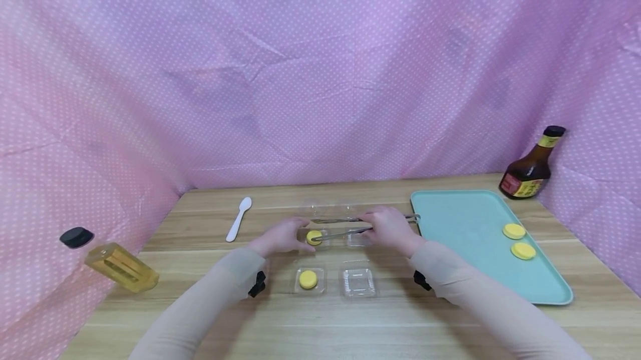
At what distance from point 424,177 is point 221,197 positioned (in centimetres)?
62.3

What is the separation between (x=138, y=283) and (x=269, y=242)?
307 millimetres

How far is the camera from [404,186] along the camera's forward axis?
69.5 centimetres

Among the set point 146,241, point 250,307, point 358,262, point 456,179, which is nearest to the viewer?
point 250,307

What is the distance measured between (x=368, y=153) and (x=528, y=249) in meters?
0.41

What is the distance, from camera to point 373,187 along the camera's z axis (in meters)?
0.70

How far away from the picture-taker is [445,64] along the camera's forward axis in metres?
0.50

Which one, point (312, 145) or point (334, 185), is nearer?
point (312, 145)

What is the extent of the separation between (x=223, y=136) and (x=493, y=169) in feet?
2.54

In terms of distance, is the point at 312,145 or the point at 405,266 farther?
the point at 312,145

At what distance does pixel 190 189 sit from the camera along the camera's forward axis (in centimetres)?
76.3

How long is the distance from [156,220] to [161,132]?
10.41 inches

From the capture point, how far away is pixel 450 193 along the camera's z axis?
616 mm

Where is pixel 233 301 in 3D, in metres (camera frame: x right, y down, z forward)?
(-0.138, 0.207, 0.357)

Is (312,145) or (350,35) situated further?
(312,145)

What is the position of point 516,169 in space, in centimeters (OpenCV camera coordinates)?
(46.3, -3.0, 55.7)

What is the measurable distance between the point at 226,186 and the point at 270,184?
0.477ft

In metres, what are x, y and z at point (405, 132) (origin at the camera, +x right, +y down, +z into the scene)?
(0.214, -0.140, 0.605)

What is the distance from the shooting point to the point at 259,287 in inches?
16.42

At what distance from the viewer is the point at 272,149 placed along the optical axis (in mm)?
657

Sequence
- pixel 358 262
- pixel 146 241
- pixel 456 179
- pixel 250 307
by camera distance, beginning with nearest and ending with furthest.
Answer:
pixel 250 307, pixel 358 262, pixel 146 241, pixel 456 179

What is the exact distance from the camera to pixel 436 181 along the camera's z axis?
0.70 meters

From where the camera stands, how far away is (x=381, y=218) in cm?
43.1
